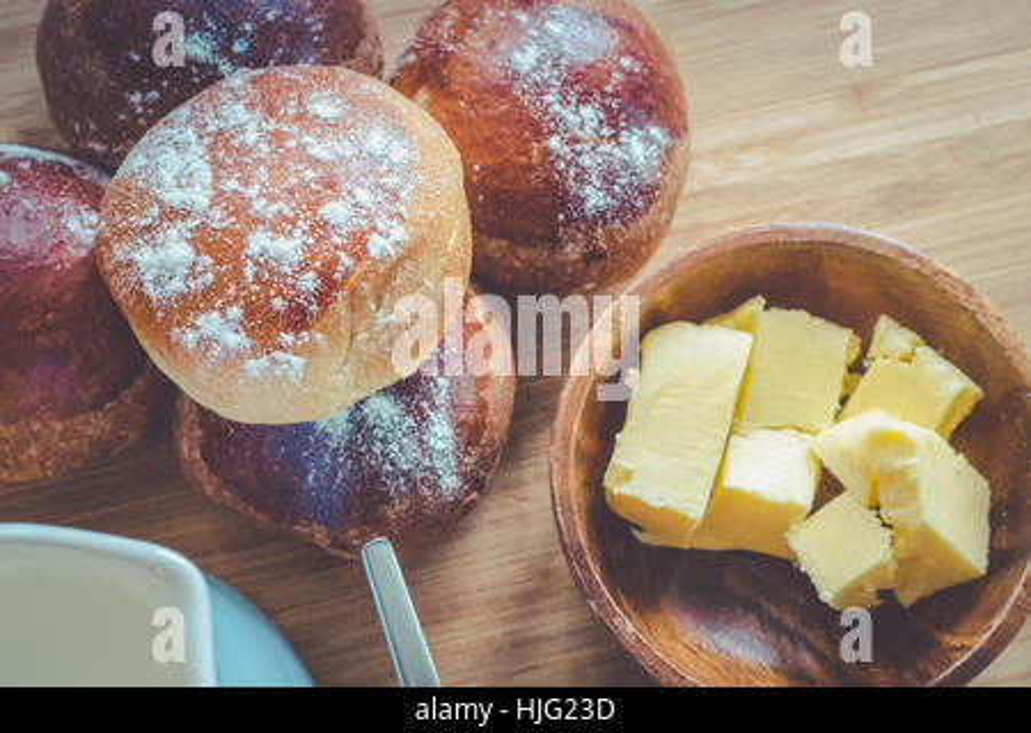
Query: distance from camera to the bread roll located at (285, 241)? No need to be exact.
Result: 343 mm.
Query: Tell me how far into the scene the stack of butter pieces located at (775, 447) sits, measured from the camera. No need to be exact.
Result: 376 mm.
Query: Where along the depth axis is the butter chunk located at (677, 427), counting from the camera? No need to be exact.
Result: 372 mm.
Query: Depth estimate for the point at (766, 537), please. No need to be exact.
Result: 381 mm.
